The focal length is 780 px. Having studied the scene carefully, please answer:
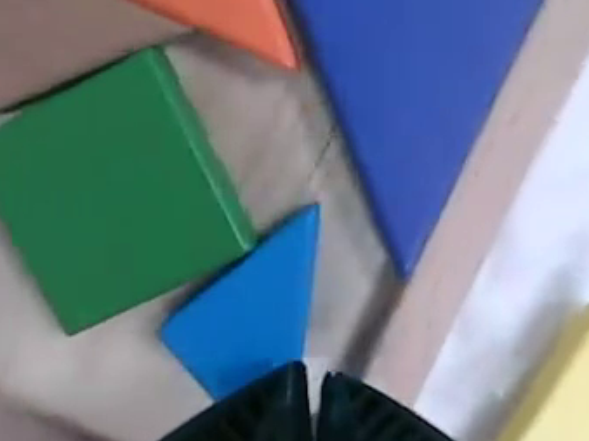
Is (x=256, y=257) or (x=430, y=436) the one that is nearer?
(x=430, y=436)

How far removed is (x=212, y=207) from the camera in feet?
0.412

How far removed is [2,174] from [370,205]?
0.060m

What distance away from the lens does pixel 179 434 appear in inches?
4.31

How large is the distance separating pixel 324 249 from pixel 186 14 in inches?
1.68

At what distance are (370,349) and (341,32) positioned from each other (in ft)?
0.169

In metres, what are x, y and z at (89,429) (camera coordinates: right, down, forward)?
(-0.037, 0.038, 0.141)

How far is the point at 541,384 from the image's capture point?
12.8 cm

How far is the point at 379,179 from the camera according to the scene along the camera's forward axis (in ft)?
0.400

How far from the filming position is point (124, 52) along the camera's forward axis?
0.413 ft

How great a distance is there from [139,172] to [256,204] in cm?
1.9

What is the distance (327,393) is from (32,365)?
5.6 cm

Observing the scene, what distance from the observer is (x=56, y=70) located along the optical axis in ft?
0.422

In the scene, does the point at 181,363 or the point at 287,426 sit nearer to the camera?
the point at 287,426

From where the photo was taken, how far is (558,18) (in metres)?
0.116

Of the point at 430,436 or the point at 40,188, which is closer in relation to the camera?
the point at 430,436

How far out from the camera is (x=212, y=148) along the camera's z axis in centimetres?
13.1

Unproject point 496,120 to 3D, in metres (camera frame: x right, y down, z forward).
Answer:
(0.031, -0.015, 0.119)

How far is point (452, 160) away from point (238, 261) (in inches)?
1.50

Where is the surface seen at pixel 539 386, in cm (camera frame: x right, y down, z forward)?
(4.1, 2.8, 12.8)

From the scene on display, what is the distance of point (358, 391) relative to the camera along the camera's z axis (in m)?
0.119
